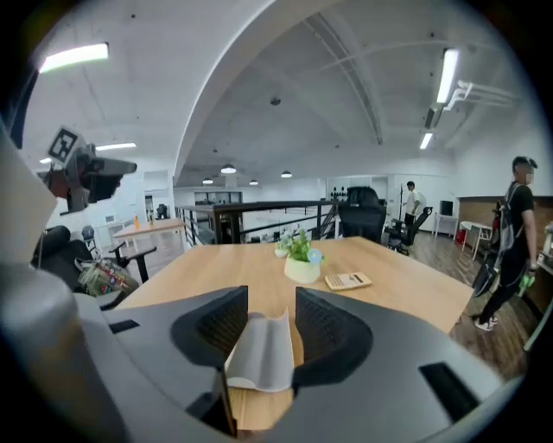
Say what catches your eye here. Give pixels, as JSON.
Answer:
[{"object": "case", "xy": [259, 350]}]

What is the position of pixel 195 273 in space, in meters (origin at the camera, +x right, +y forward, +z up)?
(-0.313, 0.460, -0.197)

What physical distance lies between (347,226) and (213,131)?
434.5cm

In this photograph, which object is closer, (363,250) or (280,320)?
(280,320)

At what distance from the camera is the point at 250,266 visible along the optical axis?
1.749 ft

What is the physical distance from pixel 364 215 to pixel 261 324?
3.851 ft

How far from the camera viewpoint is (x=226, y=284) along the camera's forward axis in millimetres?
410

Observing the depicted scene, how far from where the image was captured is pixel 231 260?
585 mm

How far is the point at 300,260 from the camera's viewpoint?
1.364 ft

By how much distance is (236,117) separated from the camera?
9.188 ft

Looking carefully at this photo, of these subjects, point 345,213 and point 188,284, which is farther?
point 345,213

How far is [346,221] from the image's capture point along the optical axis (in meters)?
1.236

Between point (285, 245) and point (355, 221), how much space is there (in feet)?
3.236

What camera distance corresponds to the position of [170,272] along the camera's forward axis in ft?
1.462

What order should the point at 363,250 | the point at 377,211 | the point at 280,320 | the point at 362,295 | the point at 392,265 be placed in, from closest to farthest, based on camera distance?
the point at 280,320 < the point at 362,295 < the point at 392,265 < the point at 363,250 < the point at 377,211

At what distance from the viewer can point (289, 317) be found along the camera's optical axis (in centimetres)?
27.6

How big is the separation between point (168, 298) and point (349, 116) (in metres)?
4.685

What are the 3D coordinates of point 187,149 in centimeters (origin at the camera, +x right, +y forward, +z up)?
(-165.6, 201.9, 143.5)
